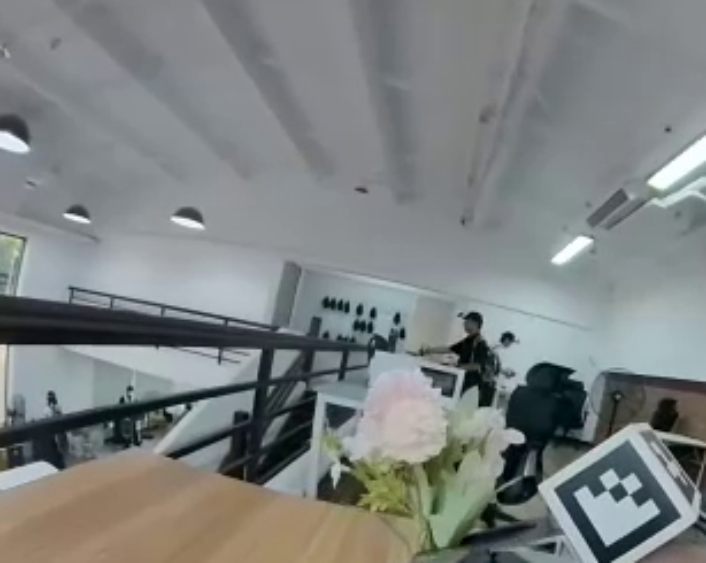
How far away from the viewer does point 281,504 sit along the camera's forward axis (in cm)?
56.5

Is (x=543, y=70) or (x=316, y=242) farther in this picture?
(x=316, y=242)

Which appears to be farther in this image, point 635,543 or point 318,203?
point 318,203

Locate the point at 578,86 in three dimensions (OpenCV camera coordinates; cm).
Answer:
(165.2, -174.5, 243.8)

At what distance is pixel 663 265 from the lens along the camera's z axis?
3637mm

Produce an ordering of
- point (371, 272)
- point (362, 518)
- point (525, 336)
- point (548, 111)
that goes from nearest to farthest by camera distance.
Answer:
point (362, 518) < point (548, 111) < point (525, 336) < point (371, 272)

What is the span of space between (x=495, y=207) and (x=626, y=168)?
90.44 inches

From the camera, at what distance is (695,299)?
279.4 centimetres

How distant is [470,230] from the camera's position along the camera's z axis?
18.902 ft

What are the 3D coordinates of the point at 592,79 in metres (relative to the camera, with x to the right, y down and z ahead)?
(1.686, -1.756, 2.296)

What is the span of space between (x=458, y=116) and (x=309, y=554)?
4135 mm

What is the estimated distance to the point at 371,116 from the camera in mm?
4134

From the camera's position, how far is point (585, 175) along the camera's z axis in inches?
134.11

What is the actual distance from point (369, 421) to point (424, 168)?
521.3 cm

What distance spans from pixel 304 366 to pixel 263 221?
2774mm

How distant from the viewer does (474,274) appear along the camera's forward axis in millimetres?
5616

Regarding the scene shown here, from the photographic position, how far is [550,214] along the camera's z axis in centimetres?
451.1

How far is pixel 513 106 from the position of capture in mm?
2919

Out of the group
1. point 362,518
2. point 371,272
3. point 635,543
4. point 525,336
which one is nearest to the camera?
point 635,543

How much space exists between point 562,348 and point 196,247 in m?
6.96

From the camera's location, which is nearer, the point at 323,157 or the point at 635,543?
the point at 635,543

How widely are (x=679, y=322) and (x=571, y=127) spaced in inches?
105.44

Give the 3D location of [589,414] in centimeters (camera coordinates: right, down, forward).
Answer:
(379.0, 205.7, 444.5)
